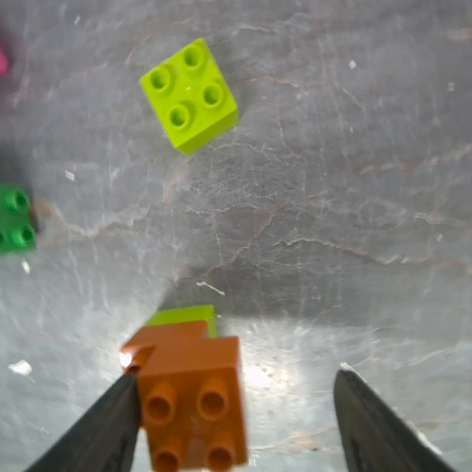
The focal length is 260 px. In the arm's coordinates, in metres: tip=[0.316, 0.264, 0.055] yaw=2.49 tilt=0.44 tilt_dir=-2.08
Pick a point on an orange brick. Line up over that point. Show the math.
Orange brick: pixel (189, 386)
Spot straight below the gripper: (239, 385)
Error right in the picture ~ -0.015 m
Error up in the picture ~ 0.008 m
Picture right, in the arm's axes = (cos(yaw), sin(yaw)) = (cos(2.49), sin(2.49)) = (-0.795, 0.606)
Picture up, in the arm's axes = (-sin(yaw), cos(yaw)) = (-0.606, -0.795)
Move = error right * picture right + error up * picture up = -0.015 * (-0.795, 0.606) + 0.008 * (-0.606, -0.795) = (0.007, -0.015) m
New position = tip + move = (0.316, 0.264) + (0.007, -0.015) = (0.323, 0.249) m
Distance to move = sqrt(0.007**2 + (-0.015)**2) = 0.017 m
Lined up already (within 0.02 m)? 0.017 < 0.02, so yes
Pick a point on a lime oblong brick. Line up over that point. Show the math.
Lime oblong brick: pixel (194, 313)
Spot straight below the gripper: (239, 385)
Error right in the picture ~ -0.025 m
Error up in the picture ~ 0.014 m
Picture right, in the arm's axes = (cos(yaw), sin(yaw)) = (cos(2.49), sin(2.49)) = (-0.795, 0.606)
Picture up, in the arm's axes = (-sin(yaw), cos(yaw)) = (-0.606, -0.795)
Move = error right * picture right + error up * picture up = -0.025 * (-0.795, 0.606) + 0.014 * (-0.606, -0.795) = (0.011, -0.026) m
New position = tip + move = (0.316, 0.264) + (0.011, -0.026) = (0.327, 0.238) m
Distance to move = sqrt(0.011**2 + (-0.026)**2) = 0.028 m
Lined up already (within 0.02 m)? 0.028 >= 0.02, so no
